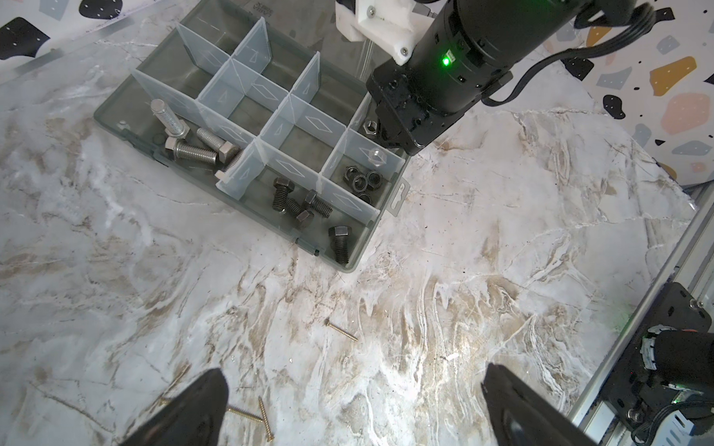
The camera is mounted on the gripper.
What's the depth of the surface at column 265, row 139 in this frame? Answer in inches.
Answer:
About 11.4 in
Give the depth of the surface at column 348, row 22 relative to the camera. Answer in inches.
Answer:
About 9.1 in
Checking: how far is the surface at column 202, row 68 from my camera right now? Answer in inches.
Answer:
About 13.7 in
